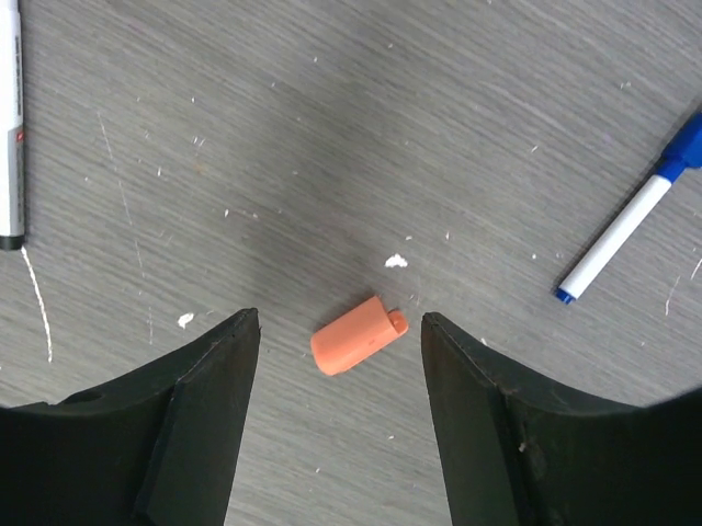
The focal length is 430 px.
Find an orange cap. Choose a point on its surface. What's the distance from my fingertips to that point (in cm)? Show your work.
Where the fingertips would meet: pixel (338, 319), depth ~ 14.9 cm
Orange cap: pixel (369, 328), depth ~ 20.2 cm
Forward = object depth - fingertip depth = 20.2 - 14.9 = 5.3 cm
Right of the fingertips ~ 1.3 cm
Down from the fingertips ~ 1.0 cm
Total distance = sqrt(forward**2 + right**2 + down**2) = sqrt(5.3**2 + 1.3**2 + 1.0**2) = 5.5 cm
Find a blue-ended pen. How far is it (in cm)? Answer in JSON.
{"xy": [681, 156], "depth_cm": 19.0}
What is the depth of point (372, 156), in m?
0.20
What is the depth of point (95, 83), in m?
0.18
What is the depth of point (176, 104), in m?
0.19
